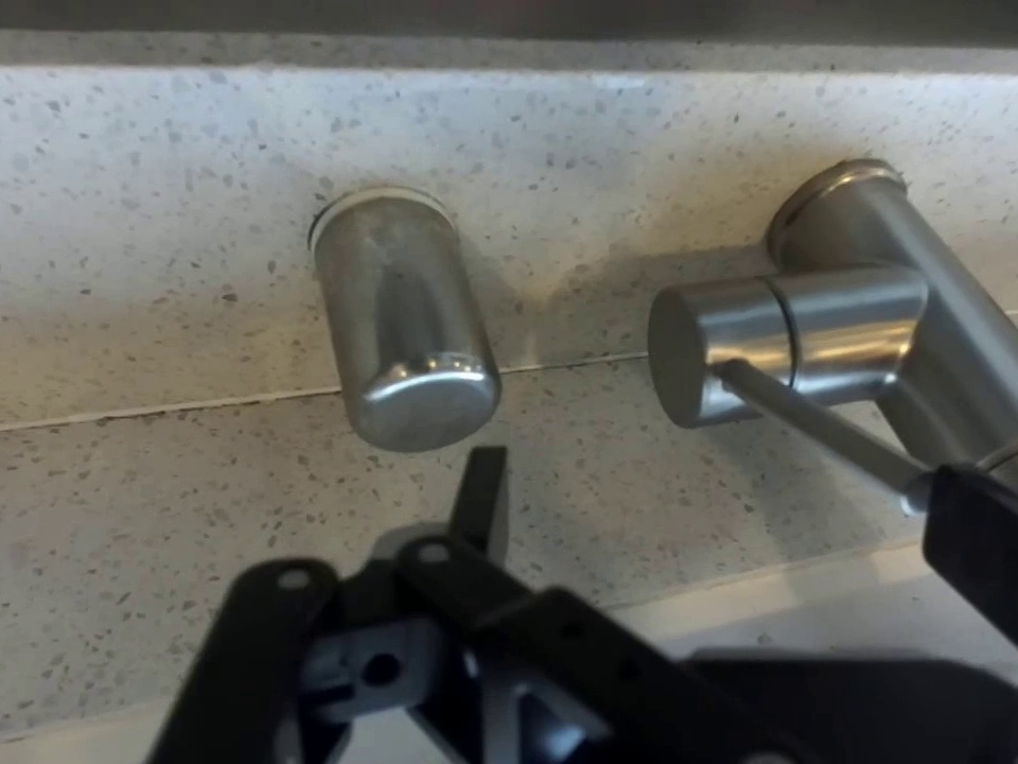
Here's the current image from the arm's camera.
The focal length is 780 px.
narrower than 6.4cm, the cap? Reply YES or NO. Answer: YES
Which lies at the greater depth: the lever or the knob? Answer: knob
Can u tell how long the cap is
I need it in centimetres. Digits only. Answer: 7.8
